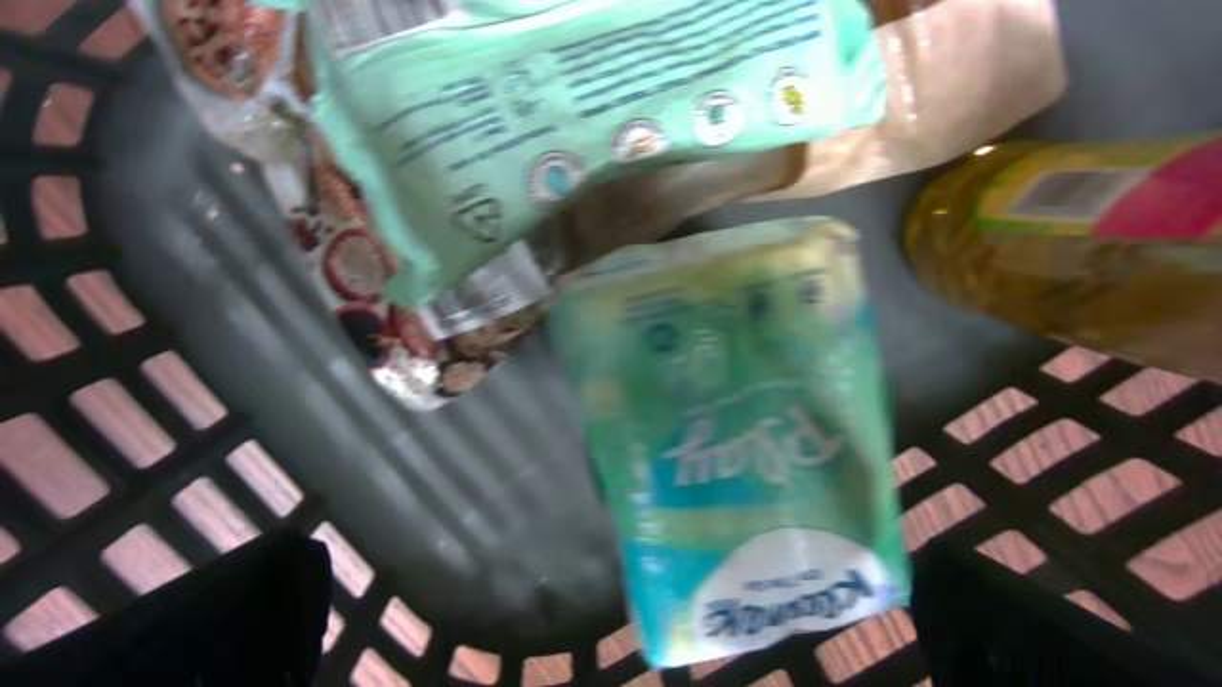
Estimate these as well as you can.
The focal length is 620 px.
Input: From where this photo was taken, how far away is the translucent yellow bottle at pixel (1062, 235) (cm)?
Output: 14.4 centimetres
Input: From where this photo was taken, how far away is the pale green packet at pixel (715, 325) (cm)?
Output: 9.8 centimetres
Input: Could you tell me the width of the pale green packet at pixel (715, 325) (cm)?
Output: 5.0 centimetres
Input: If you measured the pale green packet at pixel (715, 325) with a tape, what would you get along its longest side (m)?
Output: 0.074 metres
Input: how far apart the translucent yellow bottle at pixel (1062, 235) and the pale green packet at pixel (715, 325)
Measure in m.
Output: 0.103 metres
